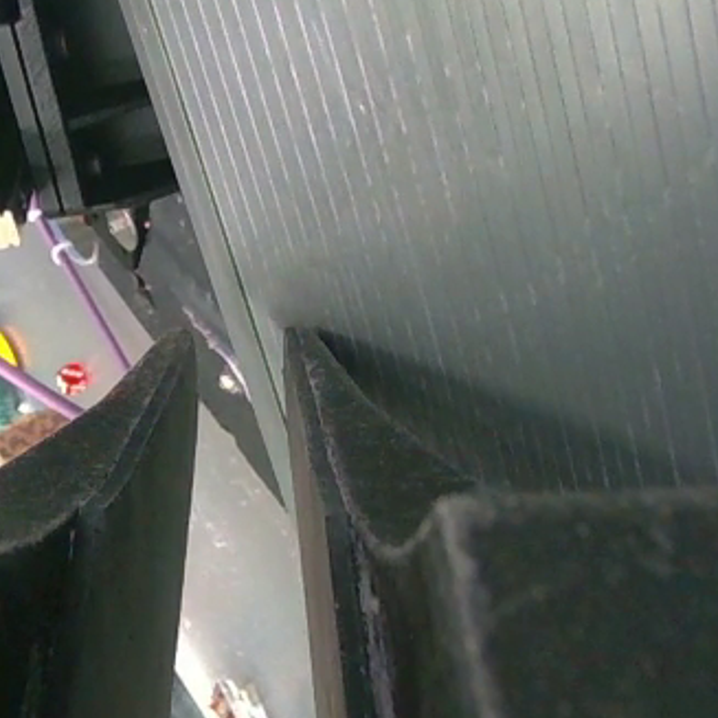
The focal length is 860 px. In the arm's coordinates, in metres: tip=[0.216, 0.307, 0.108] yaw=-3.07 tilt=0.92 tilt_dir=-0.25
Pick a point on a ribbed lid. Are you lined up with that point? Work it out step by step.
Ribbed lid: pixel (558, 29)
Going straight down, the gripper lands at: (299, 315)
Offset right in the picture ~ 0.043 m
Offset up in the picture ~ 0.067 m
Picture right, in the arm's axes = (cos(yaw), sin(yaw)) = (cos(-3.07), sin(-3.07)) = (-0.997, -0.072)
Picture up, in the arm's axes = (-sin(yaw), cos(yaw)) = (0.072, -0.997)
Move = offset right * picture right + offset up * picture up = 0.043 * (-0.997, -0.072) + 0.067 * (0.072, -0.997) = (-0.038, -0.070) m
Target = tip + move = (0.216, 0.307) + (-0.038, -0.070) = (0.178, 0.237) m
Distance to move = sqrt((-0.038)**2 + (-0.070)**2) = 0.080 m
Lined up (within 0.02 m)? 0.080 >= 0.02, so no
